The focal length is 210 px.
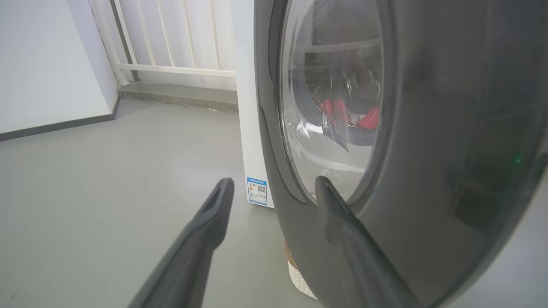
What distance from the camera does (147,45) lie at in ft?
4.653

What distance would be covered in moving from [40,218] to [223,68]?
3.710ft

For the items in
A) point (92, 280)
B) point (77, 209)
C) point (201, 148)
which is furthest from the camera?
point (201, 148)

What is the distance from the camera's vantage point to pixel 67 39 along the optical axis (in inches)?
43.20

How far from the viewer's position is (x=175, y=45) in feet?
4.504

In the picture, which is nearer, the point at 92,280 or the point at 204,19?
the point at 92,280

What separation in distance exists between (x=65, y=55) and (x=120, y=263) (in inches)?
49.80

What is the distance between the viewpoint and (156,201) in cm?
77.5

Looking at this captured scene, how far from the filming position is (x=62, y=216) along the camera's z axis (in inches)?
27.77

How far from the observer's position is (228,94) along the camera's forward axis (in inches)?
55.50

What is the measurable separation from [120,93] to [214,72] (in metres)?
0.831

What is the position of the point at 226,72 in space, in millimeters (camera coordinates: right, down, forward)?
(-298, -494, 1331)

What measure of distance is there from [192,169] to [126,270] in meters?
0.442

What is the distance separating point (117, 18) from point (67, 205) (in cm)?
131.9

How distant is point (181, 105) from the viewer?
1.456 meters

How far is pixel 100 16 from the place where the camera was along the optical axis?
136.0cm

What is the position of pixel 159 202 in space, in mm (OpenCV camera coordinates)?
(-420, 198, 768)

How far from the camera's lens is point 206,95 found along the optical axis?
1.422m

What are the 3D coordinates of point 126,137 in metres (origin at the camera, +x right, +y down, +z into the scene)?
(-0.821, -0.065, 1.155)

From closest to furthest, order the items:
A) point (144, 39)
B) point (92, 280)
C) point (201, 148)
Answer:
point (92, 280)
point (201, 148)
point (144, 39)

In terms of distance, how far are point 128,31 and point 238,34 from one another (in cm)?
149.4

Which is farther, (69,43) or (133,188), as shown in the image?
(69,43)

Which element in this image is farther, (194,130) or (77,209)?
(194,130)
